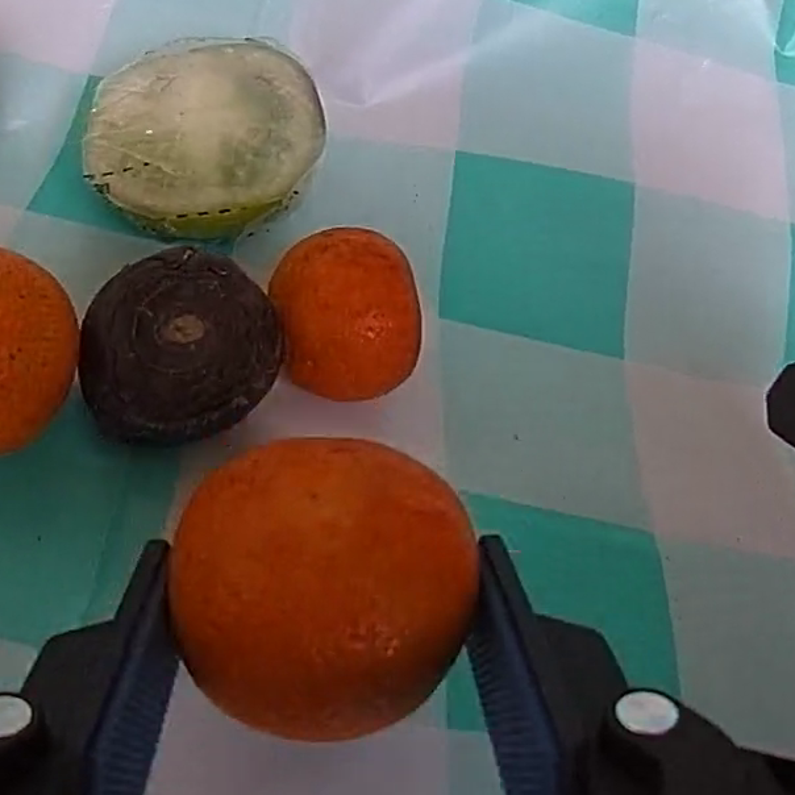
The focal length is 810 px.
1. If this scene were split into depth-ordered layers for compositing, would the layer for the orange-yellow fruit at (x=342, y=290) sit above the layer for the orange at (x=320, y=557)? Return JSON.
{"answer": "no"}
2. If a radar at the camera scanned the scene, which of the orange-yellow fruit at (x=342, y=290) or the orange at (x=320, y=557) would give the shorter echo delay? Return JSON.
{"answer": "the orange"}
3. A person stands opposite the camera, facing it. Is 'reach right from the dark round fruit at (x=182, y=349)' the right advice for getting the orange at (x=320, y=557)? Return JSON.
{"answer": "no"}
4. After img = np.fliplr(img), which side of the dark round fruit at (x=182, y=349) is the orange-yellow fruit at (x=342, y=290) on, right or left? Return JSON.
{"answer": "left"}
